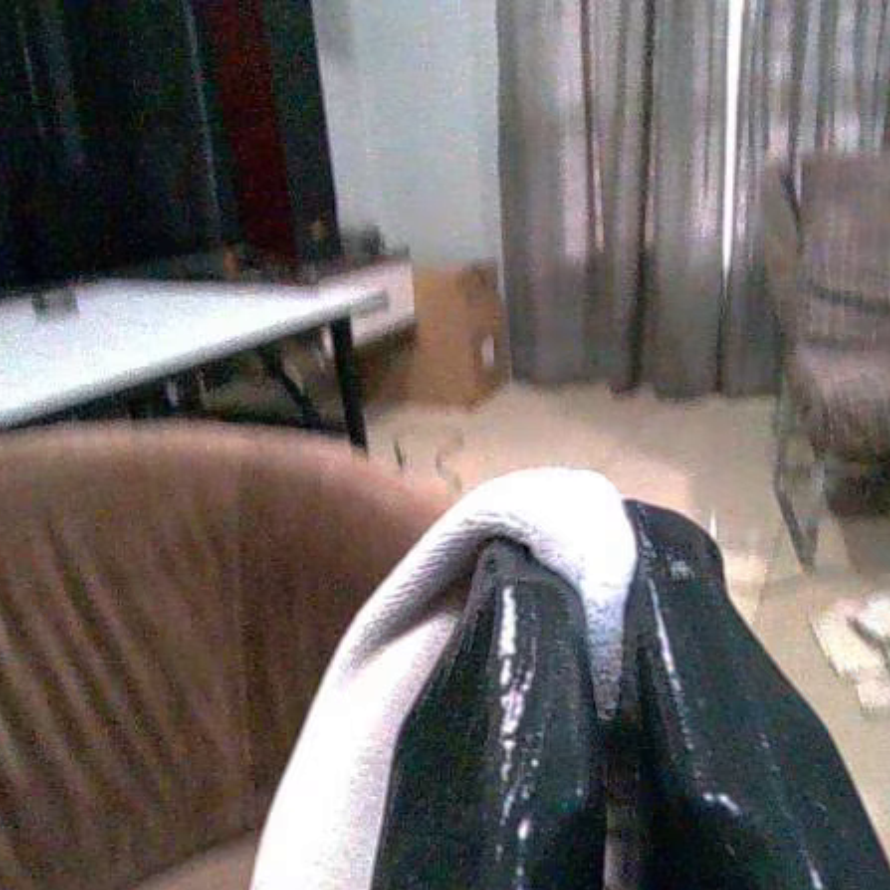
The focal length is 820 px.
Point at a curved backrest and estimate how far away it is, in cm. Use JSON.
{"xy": [114, 608], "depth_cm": 66.0}
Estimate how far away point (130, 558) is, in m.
0.671
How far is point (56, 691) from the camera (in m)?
0.632
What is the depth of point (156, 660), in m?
0.666
